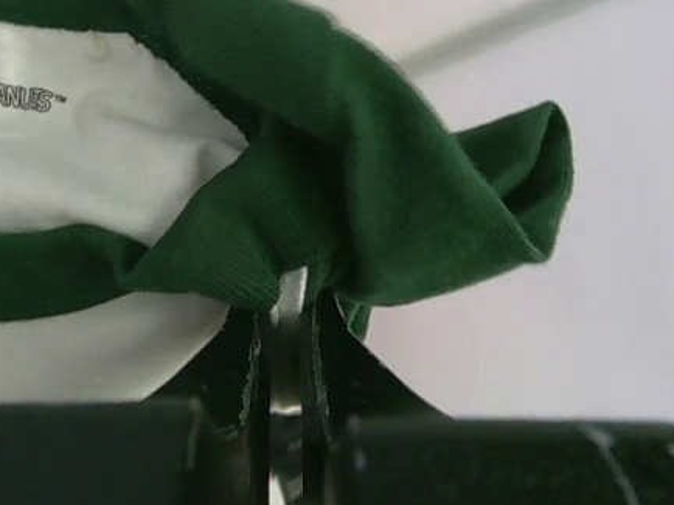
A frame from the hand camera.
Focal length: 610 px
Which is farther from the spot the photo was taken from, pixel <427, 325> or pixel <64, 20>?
pixel <427, 325>
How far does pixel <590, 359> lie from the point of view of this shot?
about 0.784 meters
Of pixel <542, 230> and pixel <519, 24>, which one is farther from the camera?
pixel <519, 24>
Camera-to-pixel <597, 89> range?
about 0.825 meters
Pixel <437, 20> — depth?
about 0.916 meters
